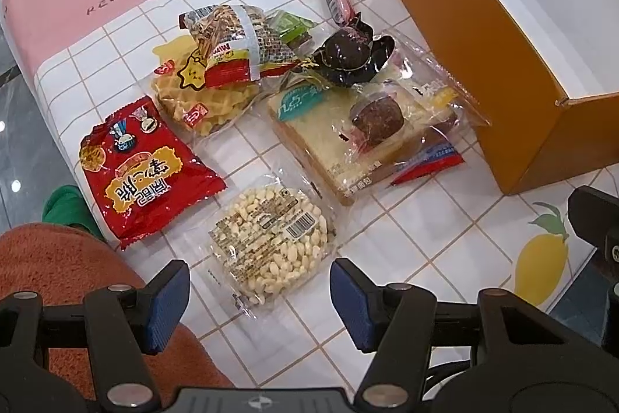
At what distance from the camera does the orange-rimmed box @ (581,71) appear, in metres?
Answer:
0.355 m, roughly.
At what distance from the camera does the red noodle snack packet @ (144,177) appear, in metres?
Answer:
0.321 m, roughly.
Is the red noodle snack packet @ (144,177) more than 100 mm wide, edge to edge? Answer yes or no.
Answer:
No.
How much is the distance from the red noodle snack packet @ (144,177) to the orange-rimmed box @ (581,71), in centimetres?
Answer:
43.9 cm
